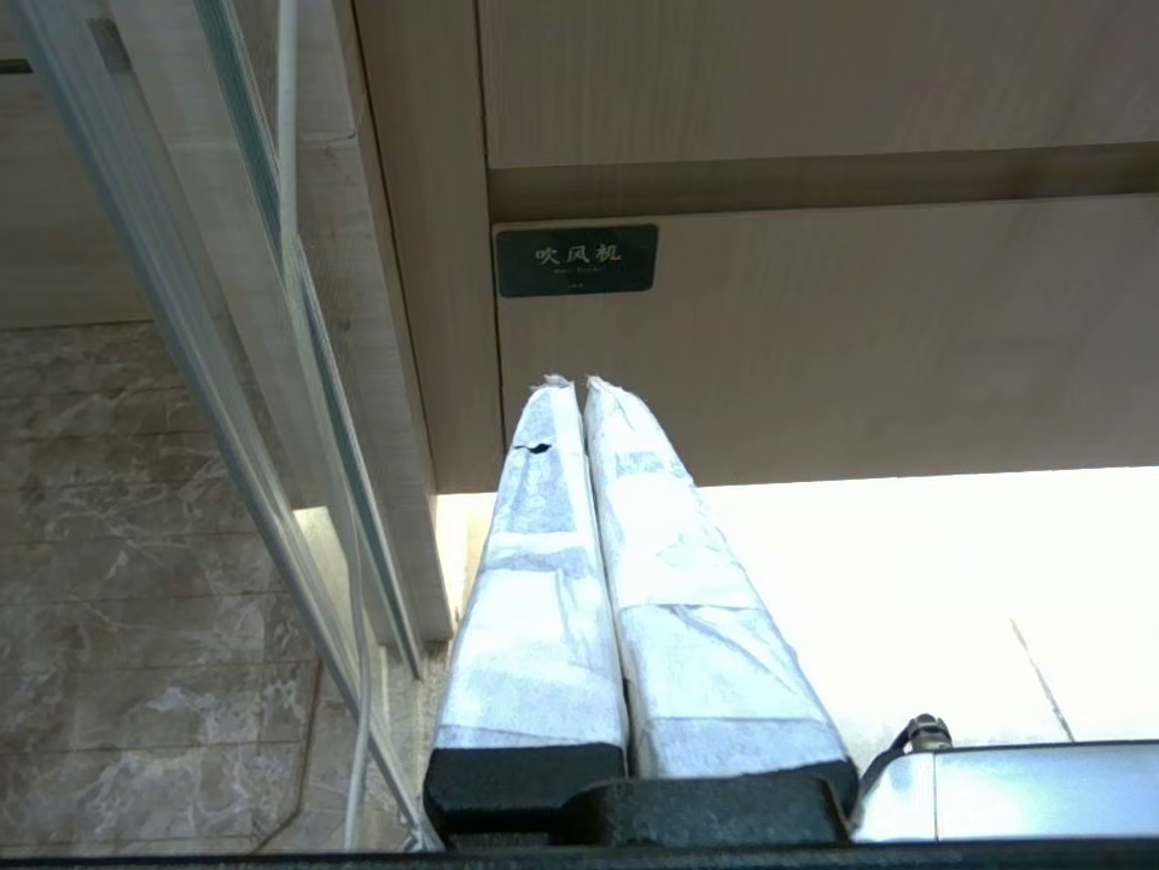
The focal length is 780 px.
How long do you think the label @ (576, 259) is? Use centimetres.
10.1 cm

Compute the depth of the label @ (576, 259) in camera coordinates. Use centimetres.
49.1 cm

